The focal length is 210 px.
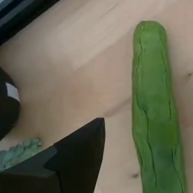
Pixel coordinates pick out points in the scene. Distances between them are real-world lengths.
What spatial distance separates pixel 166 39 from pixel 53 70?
0.359 ft

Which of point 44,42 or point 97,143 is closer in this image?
point 97,143

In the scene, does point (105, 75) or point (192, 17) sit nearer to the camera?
point (192, 17)

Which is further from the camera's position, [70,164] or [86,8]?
[86,8]

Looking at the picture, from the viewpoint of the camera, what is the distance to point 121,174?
7.25 inches

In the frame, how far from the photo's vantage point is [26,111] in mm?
218

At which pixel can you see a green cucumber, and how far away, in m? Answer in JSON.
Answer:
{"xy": [155, 121], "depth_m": 0.140}

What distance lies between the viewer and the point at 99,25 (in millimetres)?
188

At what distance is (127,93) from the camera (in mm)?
180

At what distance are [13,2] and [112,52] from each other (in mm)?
98

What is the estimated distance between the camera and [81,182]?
78mm

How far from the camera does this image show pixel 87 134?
0.086 meters

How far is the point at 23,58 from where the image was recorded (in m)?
0.218

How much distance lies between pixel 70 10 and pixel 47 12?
0.024m

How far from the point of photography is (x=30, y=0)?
7.69 inches

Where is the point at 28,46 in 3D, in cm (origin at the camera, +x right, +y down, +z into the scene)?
(-6.4, -4.8, 21.6)

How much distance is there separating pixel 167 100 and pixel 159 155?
0.125ft

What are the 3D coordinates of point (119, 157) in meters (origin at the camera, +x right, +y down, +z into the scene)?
(0.020, 0.053, 0.184)
